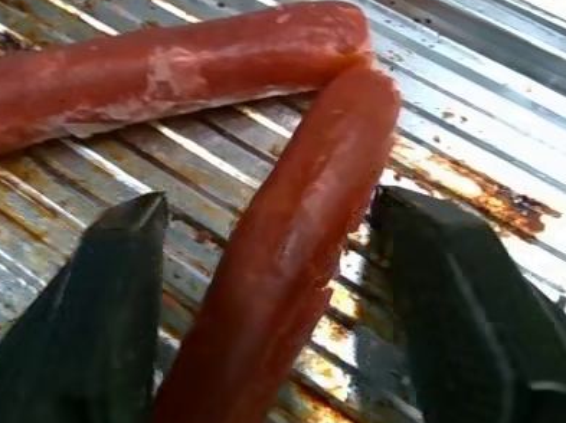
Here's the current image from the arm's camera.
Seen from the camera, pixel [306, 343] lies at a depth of 10 cm.
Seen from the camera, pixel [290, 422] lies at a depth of 10 cm.
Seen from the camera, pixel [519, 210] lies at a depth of 11 cm.
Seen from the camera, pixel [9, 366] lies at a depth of 6 cm.
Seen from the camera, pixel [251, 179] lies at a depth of 11 cm.
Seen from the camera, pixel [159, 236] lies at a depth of 9 cm.
